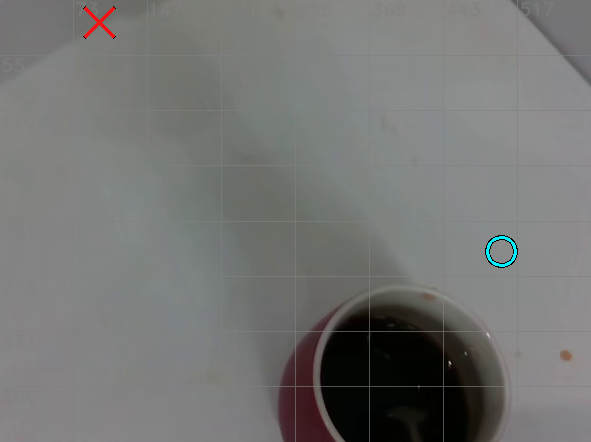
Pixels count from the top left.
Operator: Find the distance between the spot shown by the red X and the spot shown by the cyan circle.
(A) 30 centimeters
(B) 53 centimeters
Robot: A
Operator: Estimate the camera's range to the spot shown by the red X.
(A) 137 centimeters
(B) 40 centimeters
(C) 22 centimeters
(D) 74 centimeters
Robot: B
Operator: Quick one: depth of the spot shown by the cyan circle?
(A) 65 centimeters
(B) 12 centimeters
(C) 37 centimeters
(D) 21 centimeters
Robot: C
